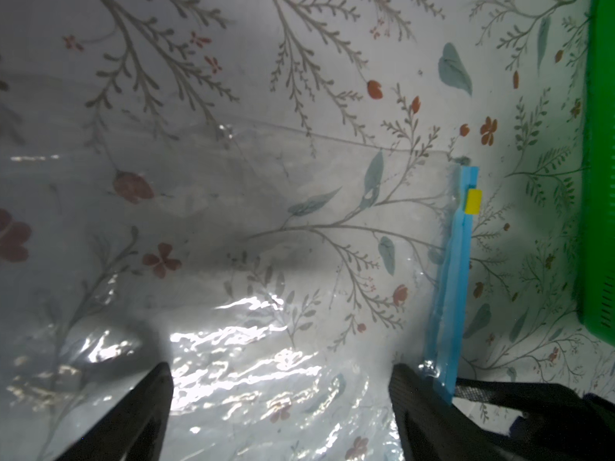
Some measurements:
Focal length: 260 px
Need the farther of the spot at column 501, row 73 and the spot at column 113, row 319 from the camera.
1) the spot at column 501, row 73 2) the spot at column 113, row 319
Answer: 1) the spot at column 501, row 73
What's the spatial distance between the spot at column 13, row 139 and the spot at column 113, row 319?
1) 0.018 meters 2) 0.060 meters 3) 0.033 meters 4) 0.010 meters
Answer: 2) 0.060 meters
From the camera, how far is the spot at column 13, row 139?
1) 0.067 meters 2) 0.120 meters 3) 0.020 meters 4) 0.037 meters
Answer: 1) 0.067 meters
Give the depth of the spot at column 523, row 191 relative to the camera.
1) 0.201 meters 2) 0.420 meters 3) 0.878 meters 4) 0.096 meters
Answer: 1) 0.201 meters
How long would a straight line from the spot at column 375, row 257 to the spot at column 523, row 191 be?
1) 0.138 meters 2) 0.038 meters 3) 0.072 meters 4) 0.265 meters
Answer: 1) 0.138 meters
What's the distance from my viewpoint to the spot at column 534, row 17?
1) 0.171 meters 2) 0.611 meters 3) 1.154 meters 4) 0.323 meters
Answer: 1) 0.171 meters
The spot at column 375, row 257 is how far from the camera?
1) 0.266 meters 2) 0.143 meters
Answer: 2) 0.143 meters
